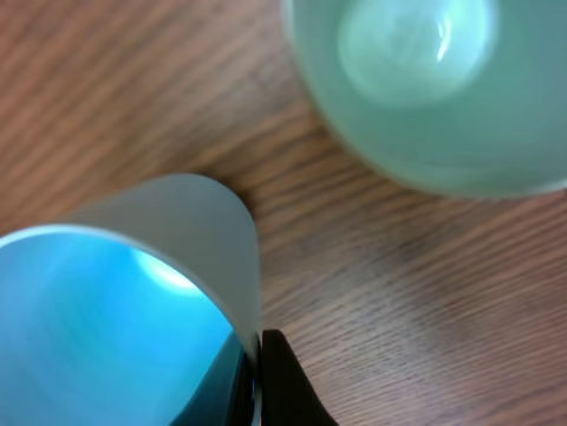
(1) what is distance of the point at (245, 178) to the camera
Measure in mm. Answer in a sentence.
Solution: In this image, the depth of the point at (245, 178) is roughly 165 millimetres.
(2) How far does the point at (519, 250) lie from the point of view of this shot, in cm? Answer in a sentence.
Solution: The estimated depth of the point at (519, 250) from the camera is 16.3 centimetres.
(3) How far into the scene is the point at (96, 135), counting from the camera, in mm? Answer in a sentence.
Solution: The depth of the point at (96, 135) is 166 millimetres.
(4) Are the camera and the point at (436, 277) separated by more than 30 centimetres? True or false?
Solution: false
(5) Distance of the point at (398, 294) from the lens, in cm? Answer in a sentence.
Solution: The camera is separated from the point at (398, 294) by 17.4 centimetres.
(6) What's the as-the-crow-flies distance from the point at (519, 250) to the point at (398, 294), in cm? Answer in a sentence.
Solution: The direct distance between the point at (519, 250) and the point at (398, 294) works out to 5.1 centimetres.
